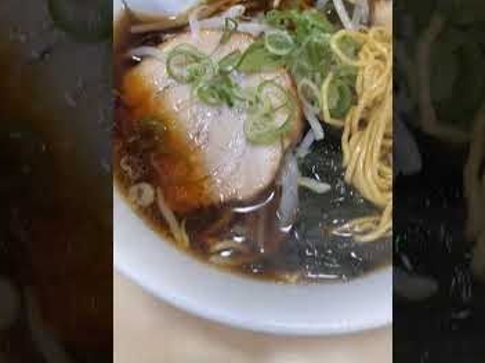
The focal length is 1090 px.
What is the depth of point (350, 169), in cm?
44.7
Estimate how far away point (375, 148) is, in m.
0.45
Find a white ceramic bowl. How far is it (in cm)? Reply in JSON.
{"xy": [192, 272], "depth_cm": 44.7}
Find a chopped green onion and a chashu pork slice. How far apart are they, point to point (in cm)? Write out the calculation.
Chopped green onion: at (270, 115), depth ≈ 45.0 cm
Chashu pork slice: at (213, 123), depth ≈ 45.4 cm
Offset across the image ≈ 2.4 cm
Depth offset = 45.4 - 45.0 = 0.4 cm
Straight-line distance = sqrt(offset across the image^2 + depth offset^2) = sqrt(2.4^2 + 0.4^2) = 2.4 cm
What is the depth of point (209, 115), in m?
0.45
